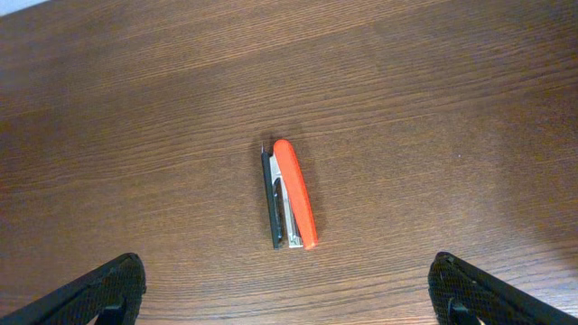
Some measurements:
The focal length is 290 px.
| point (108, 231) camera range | 33.1 centimeters |
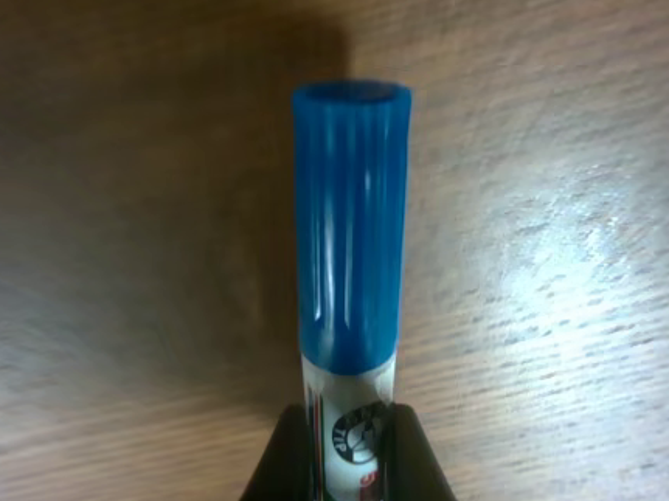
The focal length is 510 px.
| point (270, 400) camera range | 10.2 centimeters |
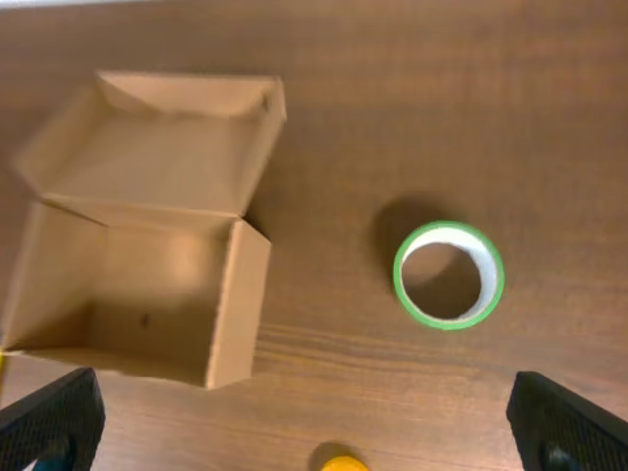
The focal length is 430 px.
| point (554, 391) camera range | 8.1 centimeters |
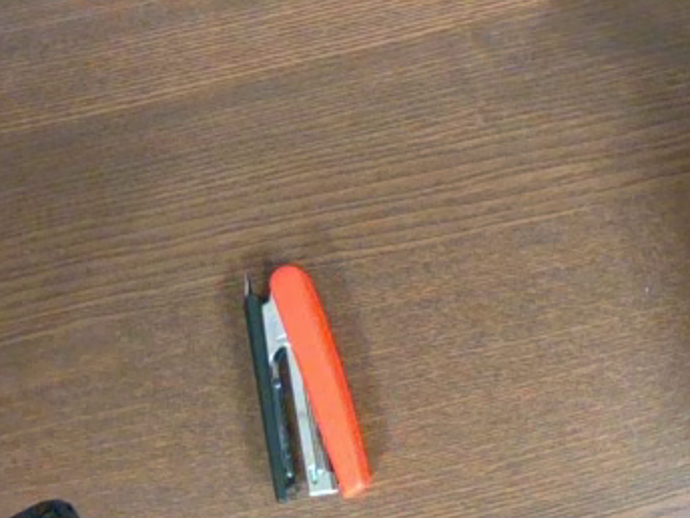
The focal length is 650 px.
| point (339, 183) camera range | 32.3 centimeters |
